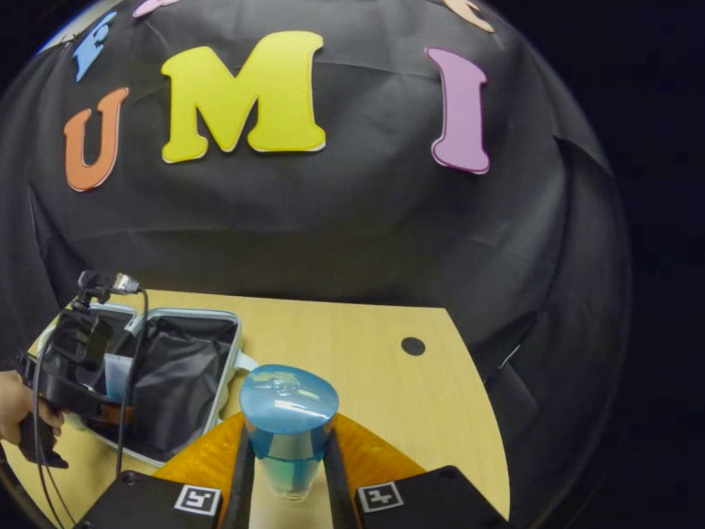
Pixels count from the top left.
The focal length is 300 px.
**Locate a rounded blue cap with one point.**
(288, 422)

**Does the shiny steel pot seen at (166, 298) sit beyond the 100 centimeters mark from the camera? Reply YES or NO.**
I don't see a shiny steel pot.

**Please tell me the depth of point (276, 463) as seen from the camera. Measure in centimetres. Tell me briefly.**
About 9.9 centimeters from the camera.

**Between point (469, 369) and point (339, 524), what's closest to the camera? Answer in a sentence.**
Point (339, 524) is closer.

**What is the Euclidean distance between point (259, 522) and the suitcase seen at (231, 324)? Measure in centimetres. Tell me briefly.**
Somewhere around 39.8 centimeters.

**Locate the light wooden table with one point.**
(358, 360)

